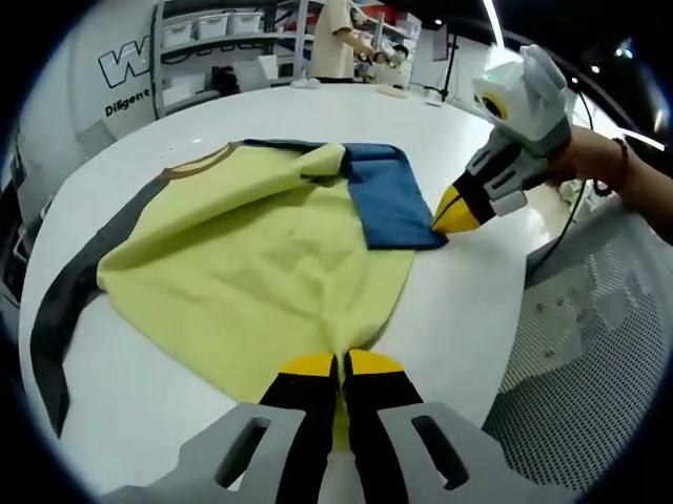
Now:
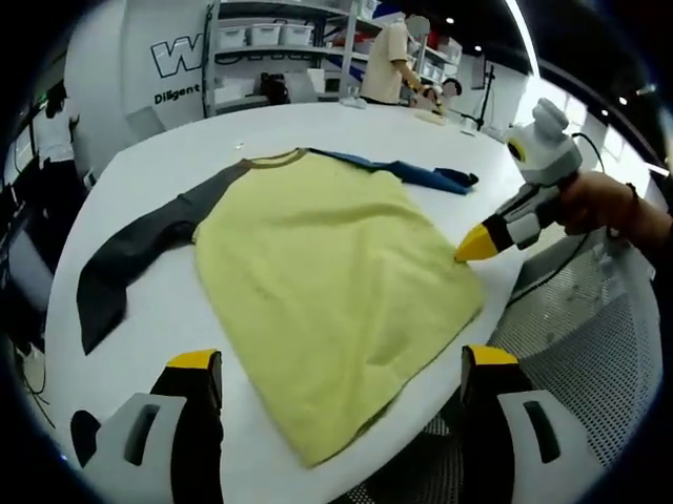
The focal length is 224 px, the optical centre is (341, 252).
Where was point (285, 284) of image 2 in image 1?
[197, 358]
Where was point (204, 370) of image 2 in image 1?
on the gripper
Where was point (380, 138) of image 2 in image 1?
[332, 116]
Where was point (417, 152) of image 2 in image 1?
[375, 129]
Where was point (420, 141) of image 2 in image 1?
[380, 116]
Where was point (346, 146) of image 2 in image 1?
[293, 131]
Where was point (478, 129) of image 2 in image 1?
[443, 100]
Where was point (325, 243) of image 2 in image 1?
[247, 283]
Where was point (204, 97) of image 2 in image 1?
[154, 100]
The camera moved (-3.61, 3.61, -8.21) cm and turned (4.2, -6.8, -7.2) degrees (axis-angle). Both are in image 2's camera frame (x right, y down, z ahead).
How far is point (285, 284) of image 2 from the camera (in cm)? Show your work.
Same point in image 1: (197, 358)
Lens distortion: too large to triangulate
Depth by eye ~ 19.7 cm
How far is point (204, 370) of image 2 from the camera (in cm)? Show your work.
Same point in image 1: it moves with the camera, so can't triangulate
Depth by eye ~ 7.3 cm
